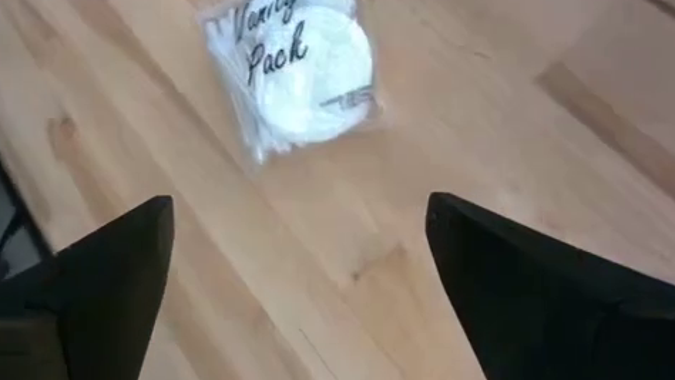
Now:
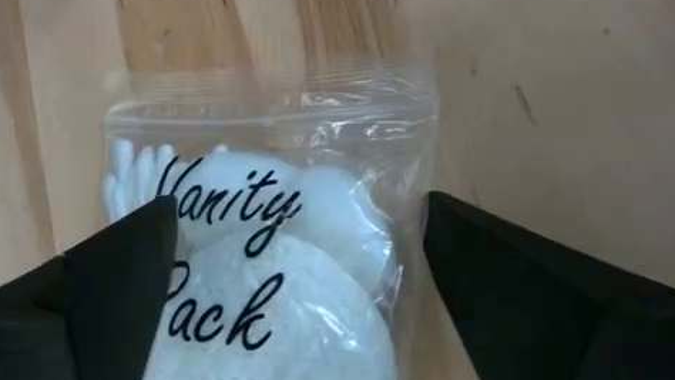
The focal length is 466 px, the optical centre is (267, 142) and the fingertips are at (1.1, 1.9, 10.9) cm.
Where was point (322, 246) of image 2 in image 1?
[314, 3]
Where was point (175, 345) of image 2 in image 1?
[269, 76]
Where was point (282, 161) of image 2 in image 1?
out of view
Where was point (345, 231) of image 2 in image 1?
out of view
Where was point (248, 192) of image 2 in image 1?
[275, 0]
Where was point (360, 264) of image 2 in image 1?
[334, 0]
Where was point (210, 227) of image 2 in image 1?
[265, 23]
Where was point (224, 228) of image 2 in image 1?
[267, 20]
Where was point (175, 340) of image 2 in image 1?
[269, 74]
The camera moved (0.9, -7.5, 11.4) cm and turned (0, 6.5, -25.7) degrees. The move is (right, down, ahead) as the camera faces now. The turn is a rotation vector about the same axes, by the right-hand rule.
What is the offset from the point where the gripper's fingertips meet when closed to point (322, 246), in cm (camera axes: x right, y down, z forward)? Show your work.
Same point in image 1: (314, 3)
Lens distortion: small
Corrected for the turn = (314, 3) rotated by (0, -6.5, 25.7) degrees = (318, 27)
Shift in y = 27 - 246 = -219 px
Pixels from centre = 27 - 142 = -115 px
Depth = (focal length · move down - pixels from centre · move ahead) / shift = (466 · (-7.5) - (-115) · 11.4) / (-219) = (-3495 - (-1311)) / (-219) = -2184 / (-219) = 10.0 cm
Right of the camera = (x - centre x) · depth / focal length = (322 - 267) · 10.0 / 466 = 1.2 cm
Down from the camera = (y - centre y) · depth / focal length = (246 - 142) · 10.0 / 466 = 2.2 cm
From the fingertips = (right, down, depth) - fingertips = (1.2, 2.2, 10.0) - (1.1, 1.9, 10.9) = (0.1, 0.3, -0.9) cm
Between the fingers? yes
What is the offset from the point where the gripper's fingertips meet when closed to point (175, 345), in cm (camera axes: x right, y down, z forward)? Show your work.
Same point in image 1: (269, 76)
Lens distortion: small
Corrected for the turn = (269, 76) rotated by (0, -6.5, 25.7) degrees = (246, 72)
Shift in y = 72 - 345 = -273 px
Pixels from centre = 72 - 142 = -70 px
Depth = (focal length · move down - pixels from centre · move ahead) / shift = (466 · (-7.5) - (-70) · 11.4) / (-273) = (-3495 - (-798)) / (-273) = -2697 / (-273) = 9.9 cm
Right of the camera = (x - centre x) · depth / focal length = (175 - 267) · 9.9 / 466 = -2.0 cm
Down from the camera = (y - centre y) · depth / focal length = (345 - 142) · 9.9 / 466 = 4.3 cm
From the fingertips = (right, down, depth) - fingertips = (-2.0, 4.3, 9.9) - (1.1, 1.9, 10.9) = (-3.1, 2.4, -1.0) cm
Between the fingers? no
